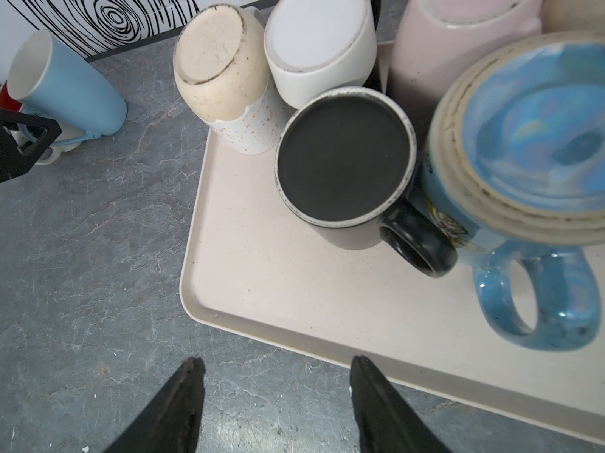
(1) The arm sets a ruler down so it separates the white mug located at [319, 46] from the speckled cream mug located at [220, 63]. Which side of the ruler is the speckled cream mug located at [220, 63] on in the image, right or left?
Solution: Left
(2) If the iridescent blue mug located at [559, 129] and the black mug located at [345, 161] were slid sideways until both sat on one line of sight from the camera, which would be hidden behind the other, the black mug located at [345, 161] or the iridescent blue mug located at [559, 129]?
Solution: The black mug
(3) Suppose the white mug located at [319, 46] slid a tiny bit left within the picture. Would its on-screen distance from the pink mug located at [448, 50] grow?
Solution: Yes
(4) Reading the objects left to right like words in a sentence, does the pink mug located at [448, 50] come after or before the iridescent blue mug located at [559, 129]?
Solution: Before
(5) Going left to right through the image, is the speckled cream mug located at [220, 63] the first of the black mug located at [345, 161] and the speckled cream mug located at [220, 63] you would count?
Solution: Yes
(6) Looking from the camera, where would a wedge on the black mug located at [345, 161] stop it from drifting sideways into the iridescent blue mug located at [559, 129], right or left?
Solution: Right
